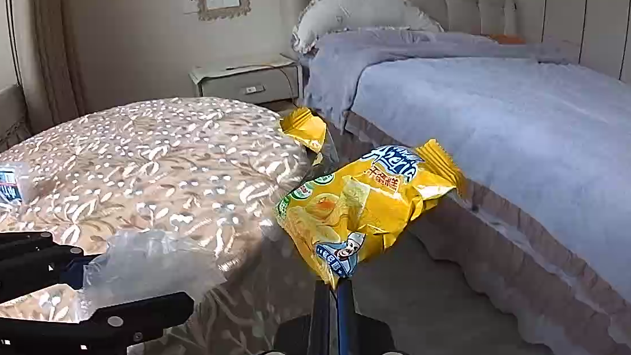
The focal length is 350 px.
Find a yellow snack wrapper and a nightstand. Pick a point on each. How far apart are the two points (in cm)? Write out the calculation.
Yellow snack wrapper: pixel (342, 218), depth ≈ 13.5 cm
Nightstand: pixel (259, 79), depth ≈ 143.6 cm
Difference in the image plane ≈ 65.0 cm
Depth difference = 143.6 - 13.5 = 130.1 cm
Distance = √(difference in the image plane² + depth difference²) = √(65.0² + 130.1²) = 145.4 cm
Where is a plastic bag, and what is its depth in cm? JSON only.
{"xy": [155, 262], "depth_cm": 15.6}
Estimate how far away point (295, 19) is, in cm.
153.1
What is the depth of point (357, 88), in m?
1.175
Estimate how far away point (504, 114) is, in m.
0.733
